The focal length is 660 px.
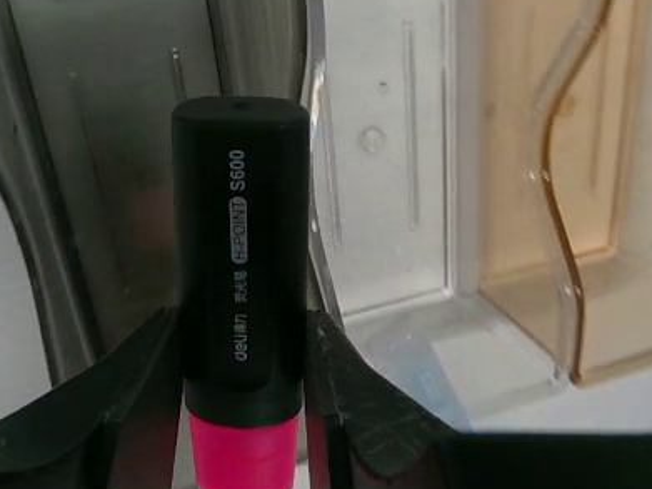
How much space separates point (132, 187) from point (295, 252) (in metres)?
0.11

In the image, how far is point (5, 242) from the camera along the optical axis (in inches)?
8.20

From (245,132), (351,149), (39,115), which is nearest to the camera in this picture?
(245,132)

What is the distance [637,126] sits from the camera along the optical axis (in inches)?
11.11

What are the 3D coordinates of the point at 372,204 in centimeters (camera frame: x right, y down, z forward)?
(1.7, -1.5, 25.2)

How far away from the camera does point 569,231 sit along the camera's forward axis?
291 millimetres

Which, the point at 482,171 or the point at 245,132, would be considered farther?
the point at 482,171

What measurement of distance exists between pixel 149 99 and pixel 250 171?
0.10 metres

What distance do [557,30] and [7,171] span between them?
200 millimetres

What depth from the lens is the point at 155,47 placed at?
202mm

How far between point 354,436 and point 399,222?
186 mm

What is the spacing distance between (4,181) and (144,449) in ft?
0.46

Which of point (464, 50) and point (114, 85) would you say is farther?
point (464, 50)

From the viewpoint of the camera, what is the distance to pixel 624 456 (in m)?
0.03

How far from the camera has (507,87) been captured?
25.3 cm

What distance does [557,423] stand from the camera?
1.107 ft

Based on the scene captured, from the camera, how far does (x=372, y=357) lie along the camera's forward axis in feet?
0.92

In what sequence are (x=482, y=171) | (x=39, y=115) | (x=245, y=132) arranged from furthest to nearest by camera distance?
(x=482, y=171) > (x=39, y=115) > (x=245, y=132)

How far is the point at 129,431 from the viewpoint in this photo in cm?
7.7

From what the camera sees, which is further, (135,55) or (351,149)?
(351,149)

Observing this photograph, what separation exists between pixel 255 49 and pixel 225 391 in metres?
0.12

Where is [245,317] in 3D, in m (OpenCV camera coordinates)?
(-0.016, 0.014, 0.128)

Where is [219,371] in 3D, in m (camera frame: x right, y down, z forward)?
(-0.022, 0.025, 0.130)
